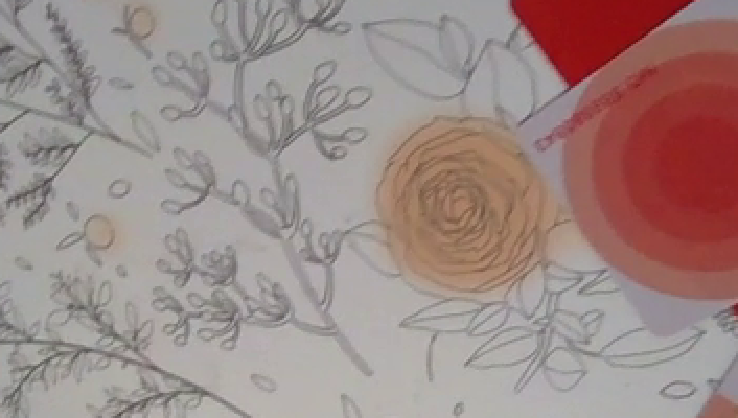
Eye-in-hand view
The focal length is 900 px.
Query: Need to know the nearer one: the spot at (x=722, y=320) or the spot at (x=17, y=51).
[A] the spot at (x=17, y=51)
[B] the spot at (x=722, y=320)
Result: B
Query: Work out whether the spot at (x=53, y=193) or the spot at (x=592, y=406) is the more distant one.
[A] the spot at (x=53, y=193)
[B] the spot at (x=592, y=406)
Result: A
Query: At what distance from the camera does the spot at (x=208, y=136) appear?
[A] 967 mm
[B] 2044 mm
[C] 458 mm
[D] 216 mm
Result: D
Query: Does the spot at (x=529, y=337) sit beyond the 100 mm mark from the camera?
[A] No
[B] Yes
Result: B
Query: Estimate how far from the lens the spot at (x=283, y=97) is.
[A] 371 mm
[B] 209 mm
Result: B
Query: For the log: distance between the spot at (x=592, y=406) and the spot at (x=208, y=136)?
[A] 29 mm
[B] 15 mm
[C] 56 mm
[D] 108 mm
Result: D
